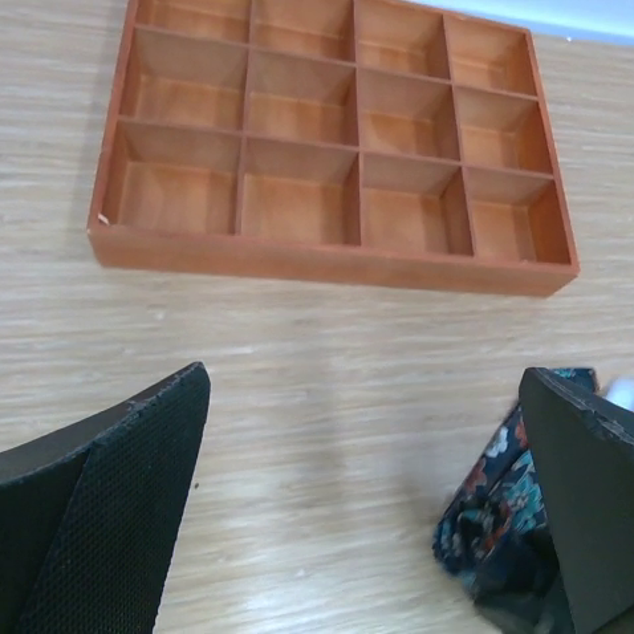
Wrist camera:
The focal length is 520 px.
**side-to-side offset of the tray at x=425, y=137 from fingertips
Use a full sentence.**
Centering the tool tip on the tray at x=425, y=137 calls for a sideways translation of 1.8 inches to the right.

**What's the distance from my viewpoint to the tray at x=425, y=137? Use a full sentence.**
The camera sees the tray at x=425, y=137 at a depth of 18.3 inches.

